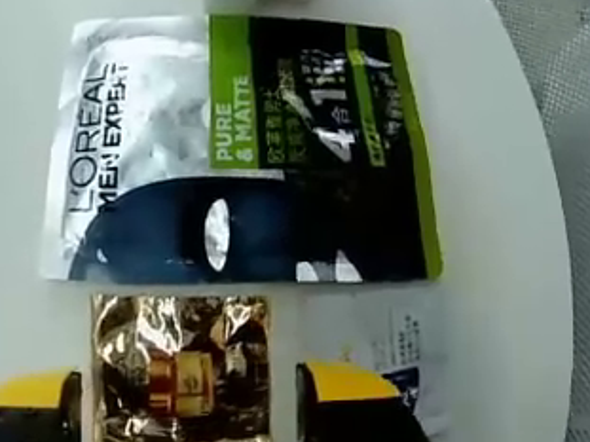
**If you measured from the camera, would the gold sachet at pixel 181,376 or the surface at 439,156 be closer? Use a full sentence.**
Comparing the gold sachet at pixel 181,376 and the surface at 439,156, the smaller distance from the camera belongs to the gold sachet at pixel 181,376.

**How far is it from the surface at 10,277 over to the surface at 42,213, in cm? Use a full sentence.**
The distance from the surface at 10,277 to the surface at 42,213 is 2.9 cm.

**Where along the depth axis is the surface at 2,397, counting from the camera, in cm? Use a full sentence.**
The z-distance from the camera to the surface at 2,397 is 7.2 cm.

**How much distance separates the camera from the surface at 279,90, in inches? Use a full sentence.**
The surface at 279,90 appears at a camera distance of 6.3 in.

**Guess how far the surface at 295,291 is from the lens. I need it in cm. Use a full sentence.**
The z-distance from the camera to the surface at 295,291 is 14.6 cm.

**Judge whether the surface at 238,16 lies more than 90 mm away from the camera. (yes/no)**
yes

